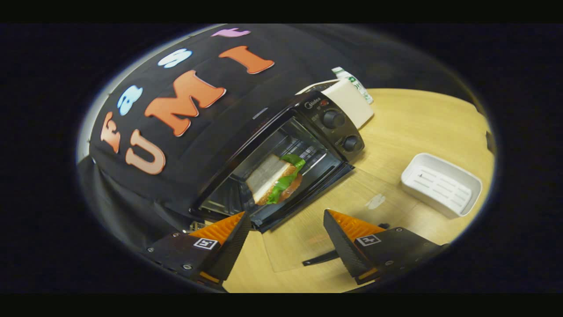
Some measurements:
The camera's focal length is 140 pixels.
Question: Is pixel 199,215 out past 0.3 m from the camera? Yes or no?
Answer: No

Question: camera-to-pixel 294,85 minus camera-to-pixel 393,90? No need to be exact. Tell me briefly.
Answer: Taking pixel 393,90 as the reference, pixel 294,85 is farther away by 0.35 m.

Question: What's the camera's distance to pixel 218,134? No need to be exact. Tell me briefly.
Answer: The depth of pixel 218,134 is 0.62 m.

